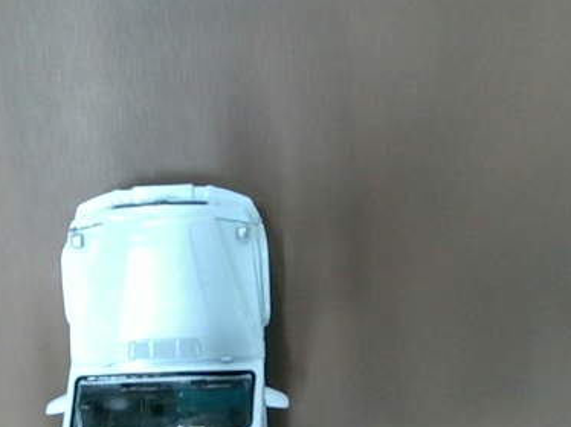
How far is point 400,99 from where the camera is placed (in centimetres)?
16.6

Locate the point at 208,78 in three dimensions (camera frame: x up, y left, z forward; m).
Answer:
(0.036, 0.021, 0.161)

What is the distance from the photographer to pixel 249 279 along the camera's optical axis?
14.5cm

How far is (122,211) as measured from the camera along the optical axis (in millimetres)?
140

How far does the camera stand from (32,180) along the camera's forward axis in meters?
0.159

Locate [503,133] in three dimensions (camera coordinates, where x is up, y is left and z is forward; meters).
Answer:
(0.021, -0.058, 0.169)

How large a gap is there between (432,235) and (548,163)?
3.6cm

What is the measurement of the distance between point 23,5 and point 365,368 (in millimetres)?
139

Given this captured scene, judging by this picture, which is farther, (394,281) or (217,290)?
(394,281)

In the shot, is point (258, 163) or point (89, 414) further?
point (258, 163)

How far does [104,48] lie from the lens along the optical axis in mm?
158

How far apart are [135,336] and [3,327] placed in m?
0.055

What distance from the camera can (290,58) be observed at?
6.39 inches

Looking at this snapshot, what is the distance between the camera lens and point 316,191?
166 mm

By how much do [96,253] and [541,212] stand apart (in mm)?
121

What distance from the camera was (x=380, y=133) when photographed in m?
0.166

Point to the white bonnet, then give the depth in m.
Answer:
(164, 287), 0.137 m
